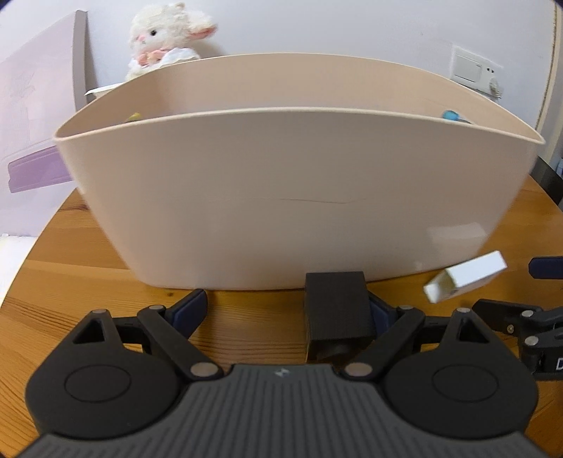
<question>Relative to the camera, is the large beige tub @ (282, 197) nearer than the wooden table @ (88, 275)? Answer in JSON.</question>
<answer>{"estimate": true}</answer>
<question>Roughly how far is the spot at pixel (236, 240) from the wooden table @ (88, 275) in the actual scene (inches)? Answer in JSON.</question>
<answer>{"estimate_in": 6.0}</answer>
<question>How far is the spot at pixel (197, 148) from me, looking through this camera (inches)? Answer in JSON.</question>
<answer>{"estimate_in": 3.2}</answer>
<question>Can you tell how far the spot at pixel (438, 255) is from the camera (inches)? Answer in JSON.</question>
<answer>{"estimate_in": 5.8}</answer>
